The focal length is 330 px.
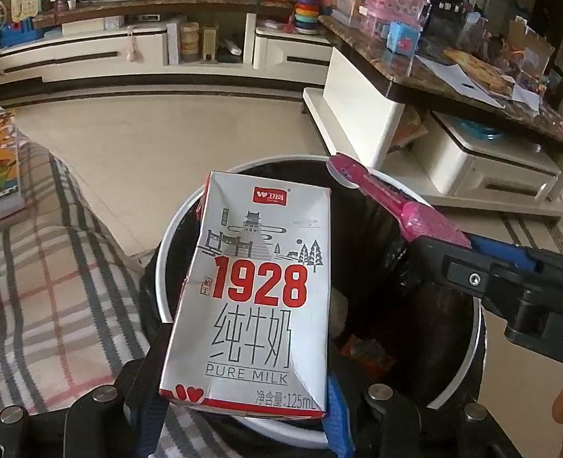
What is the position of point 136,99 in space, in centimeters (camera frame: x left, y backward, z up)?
(66.1, -136.5, 62.1)

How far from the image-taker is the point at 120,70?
51.73 inches

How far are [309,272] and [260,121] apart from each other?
1312 millimetres

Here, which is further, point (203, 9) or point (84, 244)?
point (203, 9)

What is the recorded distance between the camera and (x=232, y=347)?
8.8 centimetres

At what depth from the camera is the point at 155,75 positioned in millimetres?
1372

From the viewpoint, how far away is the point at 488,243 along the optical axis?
16.2cm

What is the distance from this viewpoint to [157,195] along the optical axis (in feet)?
3.199

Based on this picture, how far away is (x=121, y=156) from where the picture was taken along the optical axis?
1076 millimetres

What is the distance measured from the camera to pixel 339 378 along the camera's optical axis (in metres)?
0.083

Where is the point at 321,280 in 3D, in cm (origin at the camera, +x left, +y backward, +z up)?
(-1.3, -10.5, -1.6)

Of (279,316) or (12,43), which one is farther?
(12,43)

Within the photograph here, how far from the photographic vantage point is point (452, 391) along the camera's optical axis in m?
0.140

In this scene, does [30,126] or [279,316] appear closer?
[279,316]

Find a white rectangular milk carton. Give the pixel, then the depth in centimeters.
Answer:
[255, 293], 10.0 centimeters

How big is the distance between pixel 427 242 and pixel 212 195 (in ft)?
0.310

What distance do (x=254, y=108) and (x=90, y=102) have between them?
79.5 cm

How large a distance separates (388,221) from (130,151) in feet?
3.571
